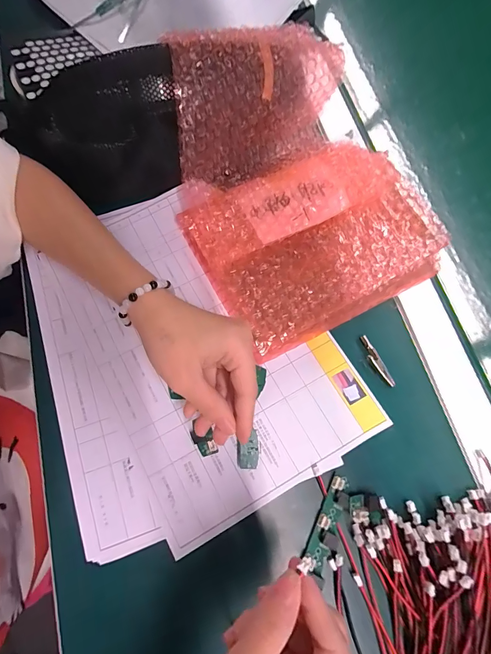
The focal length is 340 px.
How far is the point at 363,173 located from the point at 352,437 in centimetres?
24.0

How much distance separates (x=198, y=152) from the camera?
307 mm

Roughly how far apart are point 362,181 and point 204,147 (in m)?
0.150

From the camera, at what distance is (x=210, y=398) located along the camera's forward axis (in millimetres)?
223

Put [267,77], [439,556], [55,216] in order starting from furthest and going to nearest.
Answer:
[267,77] → [439,556] → [55,216]

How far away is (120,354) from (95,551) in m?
0.155

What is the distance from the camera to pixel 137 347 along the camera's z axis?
30.1 centimetres

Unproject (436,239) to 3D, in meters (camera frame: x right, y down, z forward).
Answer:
(0.176, -0.083, 0.345)

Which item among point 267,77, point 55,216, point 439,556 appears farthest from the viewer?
point 267,77

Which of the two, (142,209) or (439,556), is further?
(142,209)

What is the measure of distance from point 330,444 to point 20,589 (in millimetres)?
317

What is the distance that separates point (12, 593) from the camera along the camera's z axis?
0.281 meters

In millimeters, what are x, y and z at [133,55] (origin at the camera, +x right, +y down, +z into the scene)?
(-100, -237, 279)

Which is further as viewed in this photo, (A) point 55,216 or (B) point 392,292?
(B) point 392,292

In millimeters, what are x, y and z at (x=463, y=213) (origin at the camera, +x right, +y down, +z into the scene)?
(228, -122, 395)

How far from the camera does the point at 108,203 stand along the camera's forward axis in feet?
1.055

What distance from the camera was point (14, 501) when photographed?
0.328m

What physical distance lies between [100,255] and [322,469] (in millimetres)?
246

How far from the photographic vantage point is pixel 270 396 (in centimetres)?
30.7

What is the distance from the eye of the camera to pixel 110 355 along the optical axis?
298 mm

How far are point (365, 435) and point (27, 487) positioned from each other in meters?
0.351

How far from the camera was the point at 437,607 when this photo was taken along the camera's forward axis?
262 millimetres

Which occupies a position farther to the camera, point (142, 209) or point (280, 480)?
point (142, 209)
